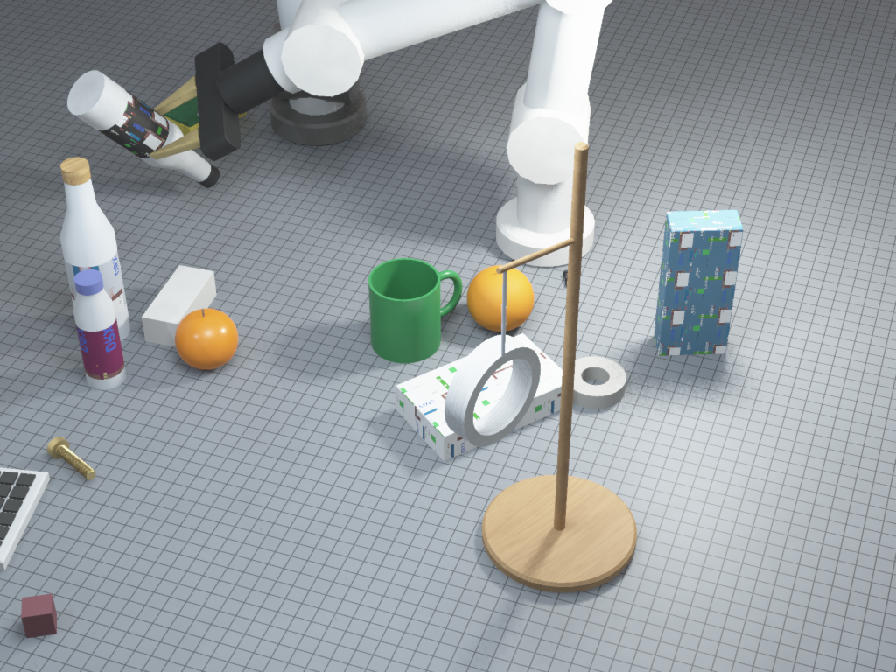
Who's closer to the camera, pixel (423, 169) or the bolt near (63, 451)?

the bolt near (63, 451)

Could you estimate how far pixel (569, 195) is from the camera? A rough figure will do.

around 1.9 m

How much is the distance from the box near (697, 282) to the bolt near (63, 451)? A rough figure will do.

around 0.7 m

